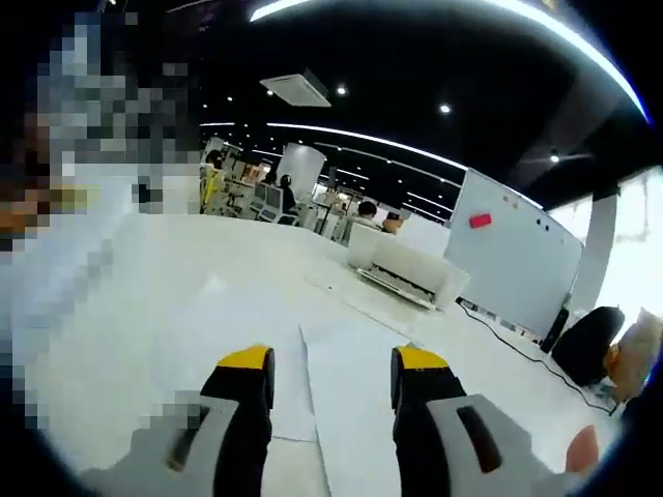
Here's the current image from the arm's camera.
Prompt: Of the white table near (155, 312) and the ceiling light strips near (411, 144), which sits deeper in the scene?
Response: the ceiling light strips

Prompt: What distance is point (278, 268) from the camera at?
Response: 480 mm

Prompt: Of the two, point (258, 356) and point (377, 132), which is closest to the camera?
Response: point (258, 356)

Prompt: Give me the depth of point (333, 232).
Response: 4551 mm

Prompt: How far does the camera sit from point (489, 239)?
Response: 838 mm

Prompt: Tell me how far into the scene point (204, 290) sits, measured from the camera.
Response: 277 mm

